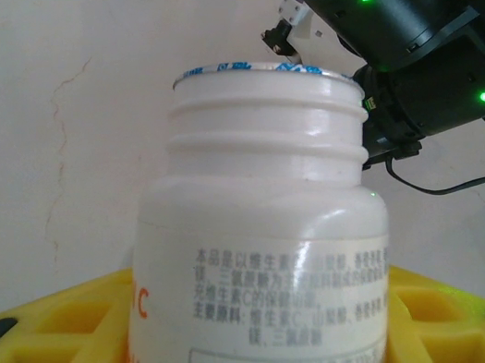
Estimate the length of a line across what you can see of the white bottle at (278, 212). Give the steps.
Physical size ≈ 4.3 cm
Edges: (140, 212), (386, 212)
Size in the image = 386 − 140 = 246 px
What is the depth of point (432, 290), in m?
0.07
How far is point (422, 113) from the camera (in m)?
0.20
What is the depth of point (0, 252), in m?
0.23
